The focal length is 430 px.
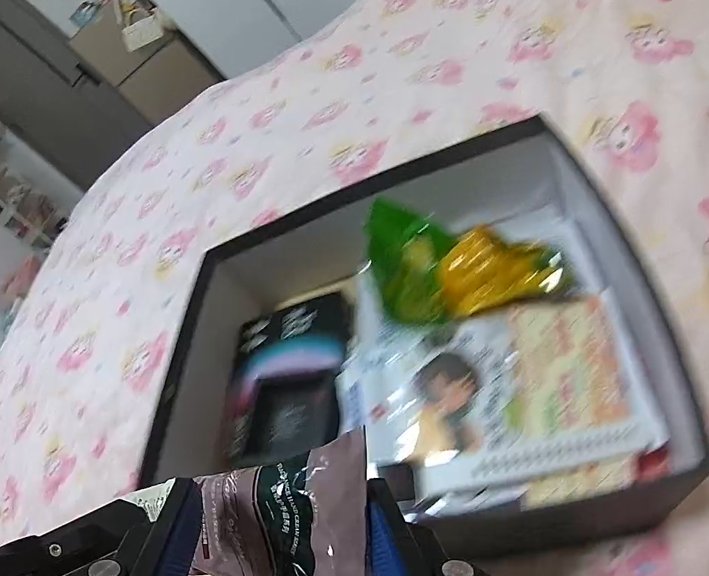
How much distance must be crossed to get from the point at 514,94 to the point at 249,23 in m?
1.664

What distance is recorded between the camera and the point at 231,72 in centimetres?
181.8

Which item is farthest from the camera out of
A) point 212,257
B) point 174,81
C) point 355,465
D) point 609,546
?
point 174,81

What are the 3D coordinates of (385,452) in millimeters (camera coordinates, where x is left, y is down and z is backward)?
(-17, 82, -204)

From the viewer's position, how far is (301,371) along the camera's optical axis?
1.005 feet

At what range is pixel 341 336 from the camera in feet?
1.031

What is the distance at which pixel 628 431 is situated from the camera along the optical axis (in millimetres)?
163

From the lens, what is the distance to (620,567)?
0.159m

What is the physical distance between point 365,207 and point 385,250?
0.074 metres

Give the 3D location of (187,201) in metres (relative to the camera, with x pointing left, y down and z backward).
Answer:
(0.292, -0.166, -0.725)

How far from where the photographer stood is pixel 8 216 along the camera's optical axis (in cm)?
200.3

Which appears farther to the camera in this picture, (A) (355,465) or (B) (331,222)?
(B) (331,222)

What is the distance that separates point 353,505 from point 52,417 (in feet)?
2.061

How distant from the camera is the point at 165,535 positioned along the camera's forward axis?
7.5 centimetres

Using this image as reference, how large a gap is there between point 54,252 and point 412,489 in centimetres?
137.1

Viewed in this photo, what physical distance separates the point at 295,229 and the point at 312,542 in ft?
0.865

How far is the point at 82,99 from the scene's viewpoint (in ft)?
7.203

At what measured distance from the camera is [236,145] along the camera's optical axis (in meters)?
0.770

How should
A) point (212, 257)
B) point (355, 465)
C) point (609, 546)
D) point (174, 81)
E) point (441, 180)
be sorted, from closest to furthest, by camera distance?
point (355, 465)
point (609, 546)
point (441, 180)
point (212, 257)
point (174, 81)

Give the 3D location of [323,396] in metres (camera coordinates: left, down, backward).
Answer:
(0.020, 0.071, -0.275)

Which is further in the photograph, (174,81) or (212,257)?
(174,81)

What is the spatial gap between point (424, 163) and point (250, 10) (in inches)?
71.49
